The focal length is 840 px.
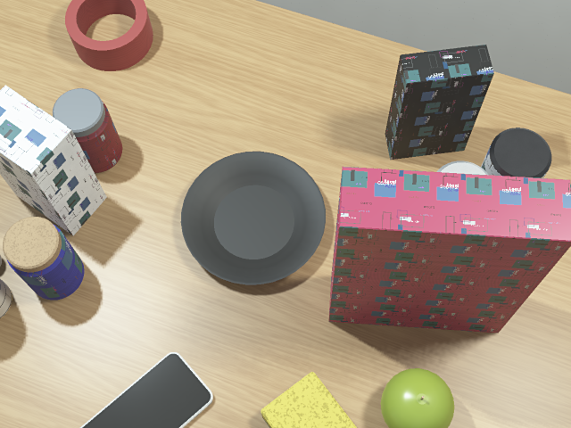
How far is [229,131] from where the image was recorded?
1045 millimetres

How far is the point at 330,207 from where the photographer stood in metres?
1.002

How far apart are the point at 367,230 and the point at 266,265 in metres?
0.296

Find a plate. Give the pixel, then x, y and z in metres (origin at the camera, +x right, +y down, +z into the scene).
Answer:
(252,218), at (-0.039, 0.005, 0.994)

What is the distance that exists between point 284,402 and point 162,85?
441mm

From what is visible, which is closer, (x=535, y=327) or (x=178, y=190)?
(x=535, y=327)

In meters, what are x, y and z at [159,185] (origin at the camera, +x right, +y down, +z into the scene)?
(-0.154, -0.035, 1.018)

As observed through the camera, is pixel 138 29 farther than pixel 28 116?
Yes

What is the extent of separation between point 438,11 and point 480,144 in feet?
1.374

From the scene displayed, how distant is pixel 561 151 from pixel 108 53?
1.886 ft

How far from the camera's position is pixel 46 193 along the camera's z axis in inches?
34.87

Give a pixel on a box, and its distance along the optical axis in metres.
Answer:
(443, 247), 0.709 metres

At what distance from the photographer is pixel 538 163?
885 mm

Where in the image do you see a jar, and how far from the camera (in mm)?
[90,127], 931 mm

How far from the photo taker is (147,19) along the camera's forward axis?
41.88 inches

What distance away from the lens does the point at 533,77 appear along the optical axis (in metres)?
1.434

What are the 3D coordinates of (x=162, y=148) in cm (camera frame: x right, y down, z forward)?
(-15.2, -8.1, 103.8)

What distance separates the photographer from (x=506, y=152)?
89.1 cm

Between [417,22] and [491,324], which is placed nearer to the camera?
[491,324]

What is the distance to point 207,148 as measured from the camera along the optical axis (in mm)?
1036
